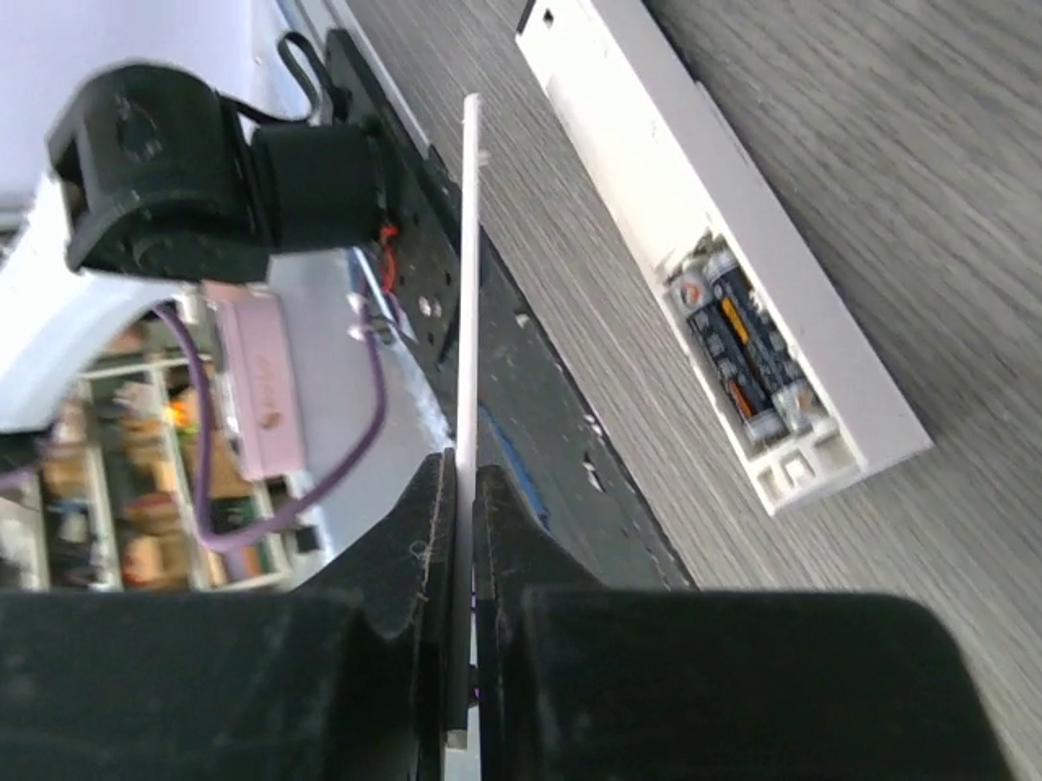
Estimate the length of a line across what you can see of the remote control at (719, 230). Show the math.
Actual span ≈ 3.4 cm
Edges: (641, 272), (778, 200)
Span in the image = √((778 − 641)² + (272 − 200)²) = 155 px
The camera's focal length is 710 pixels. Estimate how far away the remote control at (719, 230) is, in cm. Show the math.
Distance from the camera = focal length × actual span / span in the image = 710 × 3.4 / 155 = 15.6 cm
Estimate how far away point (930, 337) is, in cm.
13.7
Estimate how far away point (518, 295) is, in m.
0.28
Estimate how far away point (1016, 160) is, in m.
0.12
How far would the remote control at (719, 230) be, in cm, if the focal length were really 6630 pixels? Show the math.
Distance from the camera = focal length × actual span / span in the image = 6630 × 3.4 / 155 = 145.4 cm
